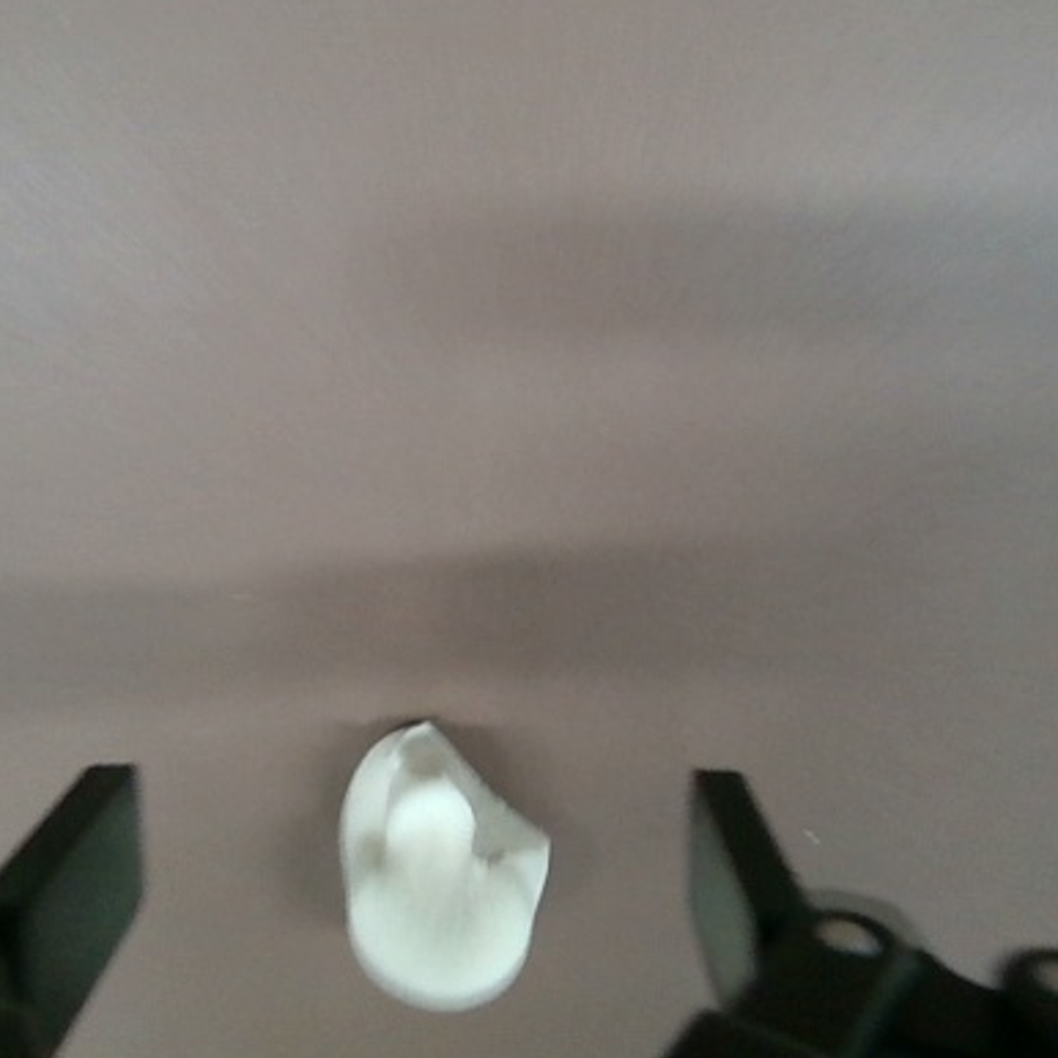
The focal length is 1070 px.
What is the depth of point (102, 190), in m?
0.229
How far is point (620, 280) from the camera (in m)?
0.244
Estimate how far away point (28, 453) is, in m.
0.236
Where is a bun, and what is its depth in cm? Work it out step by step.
Location: (442, 883)
Endpoints: (444, 741), (444, 1010)
Apparent size = 1010 − 741 = 269 px
Physical size ≈ 6.0 cm
Distance = focal length × physical size / apparent size = 1070 × 6.0 / 269 = 23.9 cm
